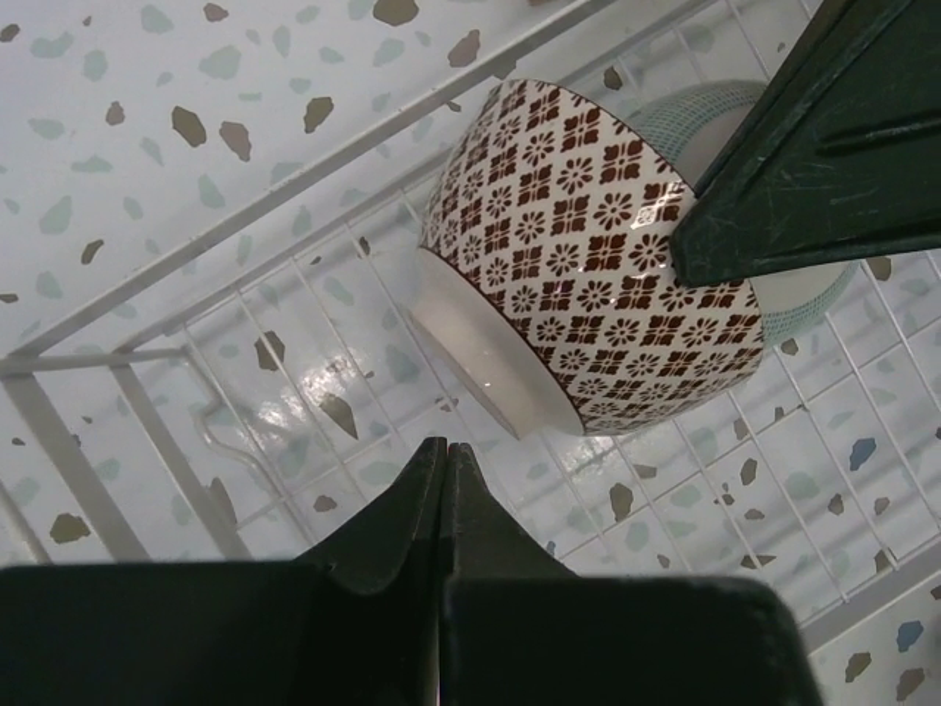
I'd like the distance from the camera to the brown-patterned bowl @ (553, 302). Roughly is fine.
That's 14 centimeters.
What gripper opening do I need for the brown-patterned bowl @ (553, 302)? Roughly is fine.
Looks like 10 centimeters.
